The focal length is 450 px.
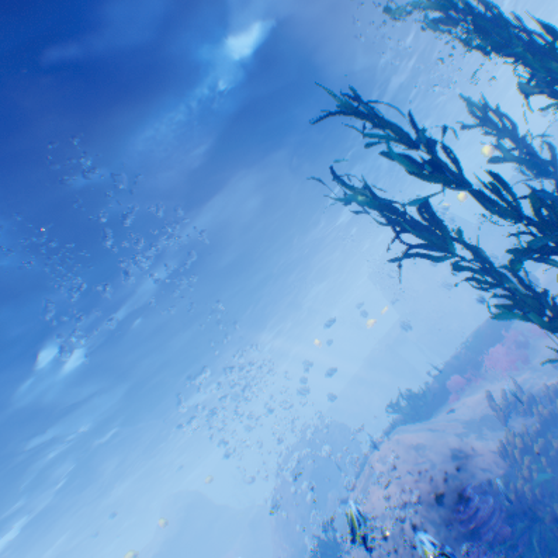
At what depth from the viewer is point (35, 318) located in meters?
12.5

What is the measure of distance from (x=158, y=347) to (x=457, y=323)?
23295mm

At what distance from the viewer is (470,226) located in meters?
35.7

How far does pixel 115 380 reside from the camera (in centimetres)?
1958

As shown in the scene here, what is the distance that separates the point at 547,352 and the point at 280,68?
42.4ft

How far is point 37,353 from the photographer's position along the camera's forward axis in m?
13.8

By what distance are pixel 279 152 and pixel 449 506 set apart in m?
11.8

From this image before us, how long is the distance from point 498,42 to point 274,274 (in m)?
21.2

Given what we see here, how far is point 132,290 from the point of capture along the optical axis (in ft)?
49.7

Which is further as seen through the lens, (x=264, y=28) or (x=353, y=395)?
(x=353, y=395)

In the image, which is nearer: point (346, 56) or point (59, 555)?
point (346, 56)

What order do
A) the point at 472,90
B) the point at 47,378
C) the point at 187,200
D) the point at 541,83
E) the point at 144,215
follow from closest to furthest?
the point at 541,83 → the point at 144,215 → the point at 187,200 → the point at 47,378 → the point at 472,90

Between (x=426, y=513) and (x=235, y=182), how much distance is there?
10975 mm

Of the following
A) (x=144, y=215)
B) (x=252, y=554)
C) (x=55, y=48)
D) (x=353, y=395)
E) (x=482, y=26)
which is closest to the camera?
(x=482, y=26)

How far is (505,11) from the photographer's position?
23.5 m

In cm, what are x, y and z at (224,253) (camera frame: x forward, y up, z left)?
(1849, 111, 214)

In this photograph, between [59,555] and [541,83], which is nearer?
[541,83]

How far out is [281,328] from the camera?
1531 inches

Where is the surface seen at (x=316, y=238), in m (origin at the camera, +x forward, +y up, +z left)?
(27.29, 2.59, -2.41)

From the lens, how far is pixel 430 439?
12980 mm

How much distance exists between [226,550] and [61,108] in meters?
33.6

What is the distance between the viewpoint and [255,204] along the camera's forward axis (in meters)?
17.3

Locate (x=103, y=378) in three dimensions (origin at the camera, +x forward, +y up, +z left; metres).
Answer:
(18.51, -3.74, 6.66)
